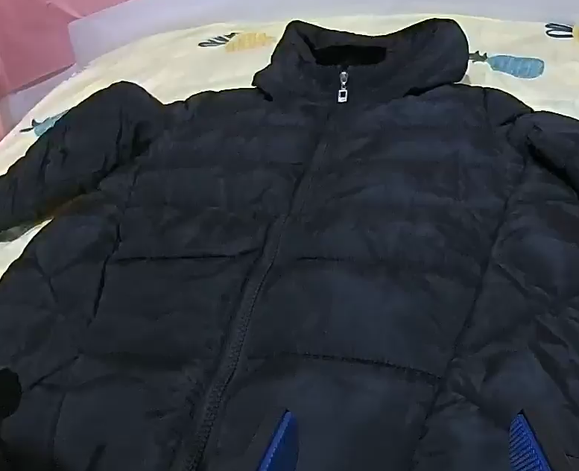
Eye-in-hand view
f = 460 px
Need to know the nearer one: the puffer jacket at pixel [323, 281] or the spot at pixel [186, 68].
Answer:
the puffer jacket at pixel [323, 281]
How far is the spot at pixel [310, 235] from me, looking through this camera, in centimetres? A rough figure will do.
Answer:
around 32 cm
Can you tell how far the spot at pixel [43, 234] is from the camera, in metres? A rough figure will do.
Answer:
around 0.39 m
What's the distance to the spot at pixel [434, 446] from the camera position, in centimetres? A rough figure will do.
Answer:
around 18 cm
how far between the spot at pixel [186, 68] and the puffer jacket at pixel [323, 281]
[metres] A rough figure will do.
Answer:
around 0.72 m
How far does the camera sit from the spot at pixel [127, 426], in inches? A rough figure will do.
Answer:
around 8 in
